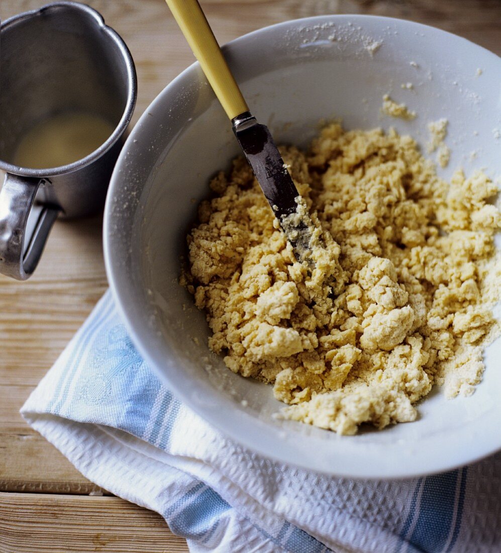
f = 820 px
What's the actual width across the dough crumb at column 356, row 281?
About 18.1 cm, judging by the image.
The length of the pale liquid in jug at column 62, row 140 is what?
I'd say 6.7 cm.
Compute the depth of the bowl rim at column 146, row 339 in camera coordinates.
Estimated at 43.1 cm.
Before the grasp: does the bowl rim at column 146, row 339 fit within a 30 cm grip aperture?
Yes.
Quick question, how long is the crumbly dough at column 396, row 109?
It measures roughly 2.2 cm.
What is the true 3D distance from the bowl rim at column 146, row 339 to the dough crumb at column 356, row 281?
Around 13.0 cm.
